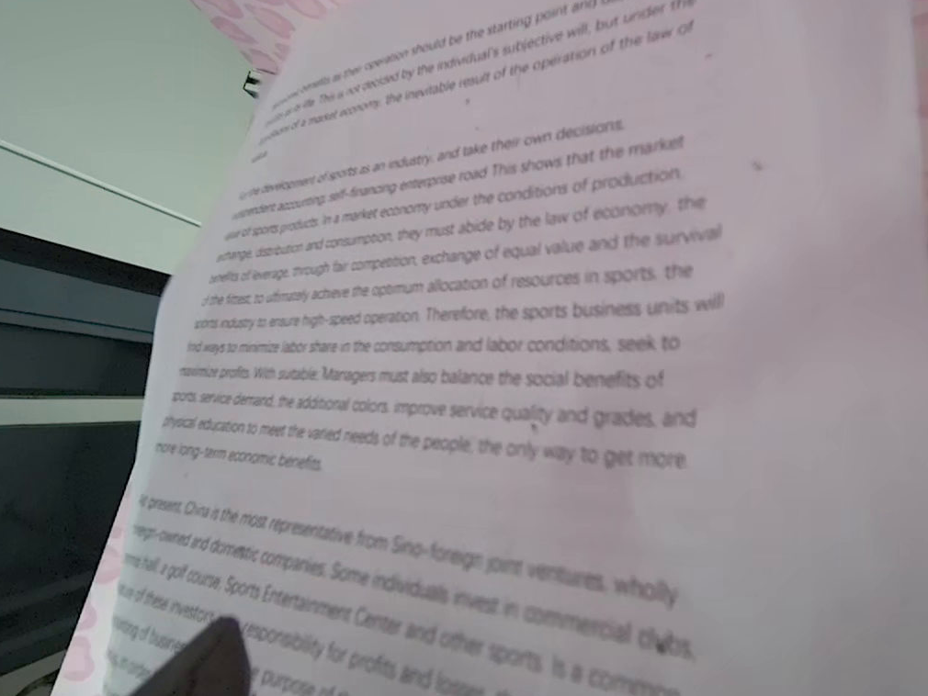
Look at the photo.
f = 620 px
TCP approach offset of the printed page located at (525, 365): 1.7 in
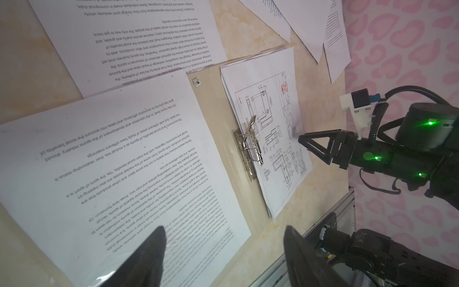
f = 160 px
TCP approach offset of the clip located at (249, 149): 8.0 in
